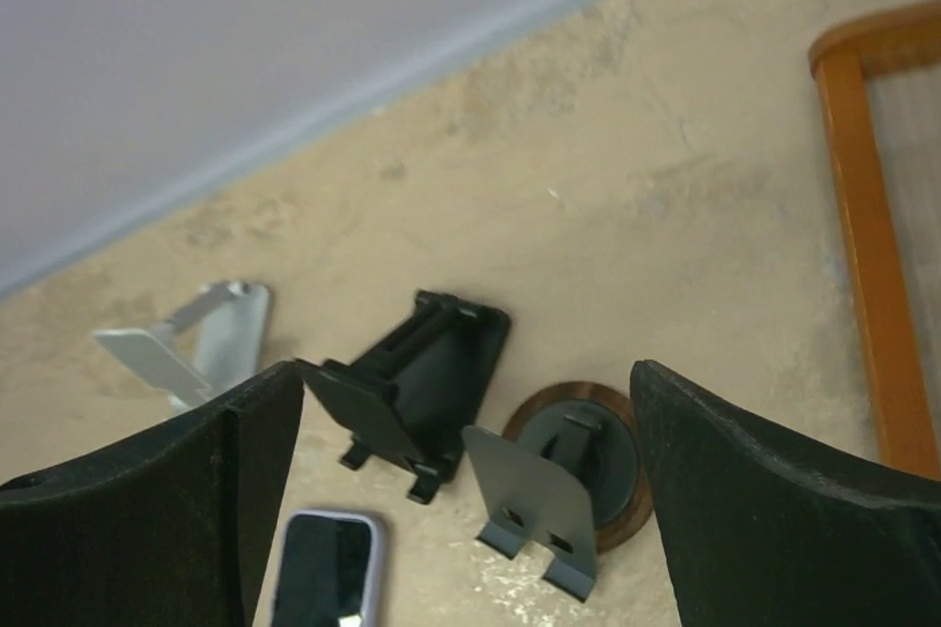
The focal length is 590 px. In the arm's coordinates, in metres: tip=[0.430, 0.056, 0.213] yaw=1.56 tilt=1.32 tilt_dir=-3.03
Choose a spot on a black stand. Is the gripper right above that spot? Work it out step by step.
Black stand: pixel (391, 404)
Spot straight below the gripper: (631, 468)
Gap right in the picture: about -0.095 m
Gap up in the picture: about 0.025 m
Picture right, in the arm's axes = (cos(yaw), sin(yaw)) = (cos(1.56), sin(1.56)) = (0.011, 1.000)
Picture up, in the arm's axes = (-sin(yaw), cos(yaw)) = (-1.000, 0.011)
Move = gap right * picture right + gap up * picture up = -0.095 * (0.011, 1.000) + 0.025 * (-1.000, 0.011) = (-0.026, -0.095) m
Goal = tip + move = (0.430, 0.056) + (-0.026, -0.095) = (0.404, -0.039) m
Distance to move = sqrt((-0.026)^2 + (-0.095)^2) = 0.098 m
Lined up (within 0.02 m)? 0.098 >= 0.02, so no
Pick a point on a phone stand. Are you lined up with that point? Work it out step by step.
Phone stand: pixel (563, 481)
Spot straight below the gripper: (631, 468)
Gap right in the picture: about -0.014 m
Gap up in the picture: about -0.015 m
Picture right, in the arm's axes = (cos(yaw), sin(yaw)) = (cos(1.56), sin(1.56)) = (0.011, 1.000)
Picture up, in the arm's axes = (-sin(yaw), cos(yaw)) = (-1.000, 0.011)
Move = gap right * picture right + gap up * picture up = -0.014 * (0.011, 1.000) + (-0.015) * (-1.000, 0.011) = (0.015, -0.014) m
Goal = tip + move = (0.430, 0.056) + (0.015, -0.014) = (0.445, 0.042) m
Distance to move = sqrt(0.015^2 + (-0.014)^2) = 0.021 m
Lined up (within 0.02 m)? 0.021 >= 0.02, so no
